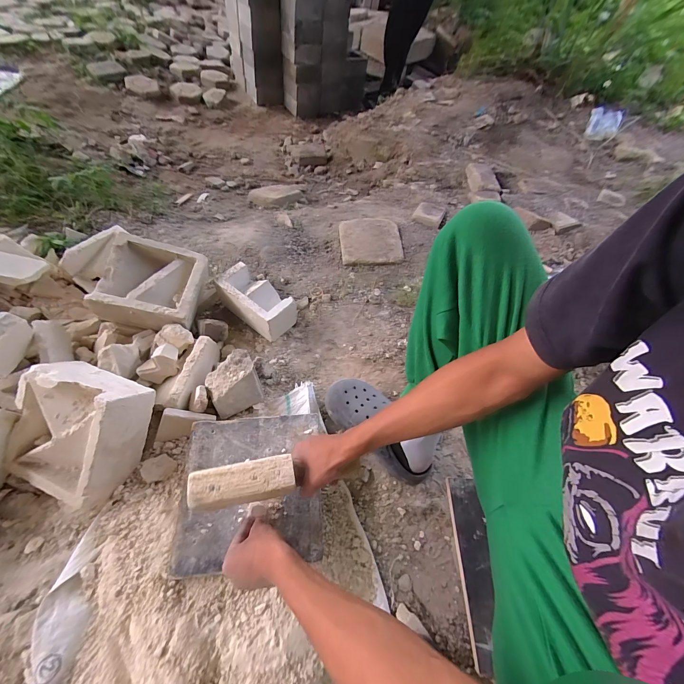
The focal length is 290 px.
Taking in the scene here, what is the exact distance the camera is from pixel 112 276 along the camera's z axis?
671 mm

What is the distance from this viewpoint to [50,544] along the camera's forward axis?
1.630 ft

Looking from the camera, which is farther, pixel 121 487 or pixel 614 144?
pixel 614 144

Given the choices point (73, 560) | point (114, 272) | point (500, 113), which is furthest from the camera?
point (500, 113)

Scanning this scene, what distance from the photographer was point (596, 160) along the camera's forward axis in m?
1.53

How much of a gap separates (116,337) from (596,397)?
2.775 feet

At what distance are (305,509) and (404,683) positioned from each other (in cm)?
31.7

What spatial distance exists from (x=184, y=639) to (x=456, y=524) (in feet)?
1.42

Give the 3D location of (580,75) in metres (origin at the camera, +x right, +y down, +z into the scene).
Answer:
(1.393, -1.557, 1.719)

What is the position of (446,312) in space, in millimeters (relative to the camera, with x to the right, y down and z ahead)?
(151, -43, 425)

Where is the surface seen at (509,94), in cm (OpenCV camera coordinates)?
(98.0, -144.2, 171.5)

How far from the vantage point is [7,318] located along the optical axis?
21.21 inches

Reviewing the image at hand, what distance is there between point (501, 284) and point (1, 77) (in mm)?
2576

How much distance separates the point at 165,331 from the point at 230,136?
65.91 inches

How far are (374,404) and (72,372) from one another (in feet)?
1.88

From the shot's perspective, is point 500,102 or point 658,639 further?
point 500,102

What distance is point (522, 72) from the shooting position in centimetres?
179.9

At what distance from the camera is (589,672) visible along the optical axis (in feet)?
0.77

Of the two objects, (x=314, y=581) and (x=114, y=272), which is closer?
(x=314, y=581)

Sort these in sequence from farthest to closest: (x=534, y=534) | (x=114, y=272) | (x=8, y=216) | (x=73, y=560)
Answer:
(x=8, y=216)
(x=114, y=272)
(x=73, y=560)
(x=534, y=534)

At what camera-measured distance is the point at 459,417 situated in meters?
0.38

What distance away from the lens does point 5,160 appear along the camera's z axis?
91.6 cm

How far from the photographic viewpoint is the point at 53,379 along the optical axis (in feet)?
1.64
